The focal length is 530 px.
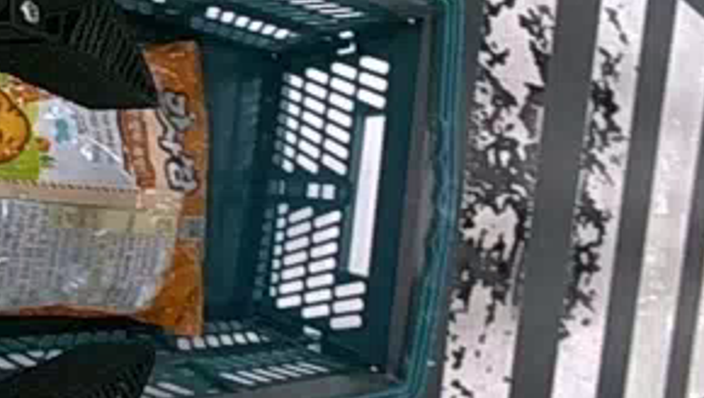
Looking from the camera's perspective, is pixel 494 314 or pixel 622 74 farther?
pixel 622 74

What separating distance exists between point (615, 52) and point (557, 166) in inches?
24.91

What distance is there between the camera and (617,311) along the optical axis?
2.511m

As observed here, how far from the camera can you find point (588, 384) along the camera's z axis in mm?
2396

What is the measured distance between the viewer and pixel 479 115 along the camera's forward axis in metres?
1.736

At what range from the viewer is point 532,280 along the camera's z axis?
201.8 centimetres

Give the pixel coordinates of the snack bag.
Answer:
(54, 197)

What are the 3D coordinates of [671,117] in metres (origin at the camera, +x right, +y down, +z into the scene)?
(1.621, -0.412, 2.718)

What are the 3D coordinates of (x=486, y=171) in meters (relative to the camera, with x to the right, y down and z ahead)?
(0.451, -0.092, 1.784)

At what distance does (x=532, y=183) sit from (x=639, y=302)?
1.220 m

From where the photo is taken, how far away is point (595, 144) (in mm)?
2237

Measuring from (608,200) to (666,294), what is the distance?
0.950 meters

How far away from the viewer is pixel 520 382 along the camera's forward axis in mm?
2021

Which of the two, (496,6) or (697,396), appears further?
(697,396)

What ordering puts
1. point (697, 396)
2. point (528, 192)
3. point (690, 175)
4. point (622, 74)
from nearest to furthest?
point (528, 192), point (622, 74), point (690, 175), point (697, 396)

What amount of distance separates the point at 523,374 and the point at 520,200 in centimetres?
69.5

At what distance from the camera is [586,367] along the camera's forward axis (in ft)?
7.740

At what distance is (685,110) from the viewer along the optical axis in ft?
9.287
